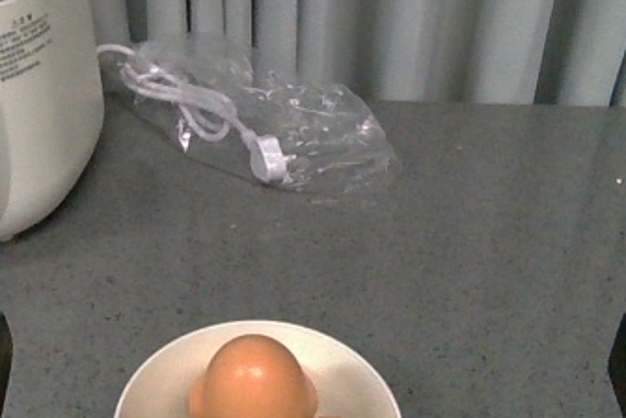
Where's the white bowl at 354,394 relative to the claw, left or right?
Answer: right
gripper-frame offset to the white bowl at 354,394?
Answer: 4.4 cm to the right, 18.3 cm down and 15.9 cm forward
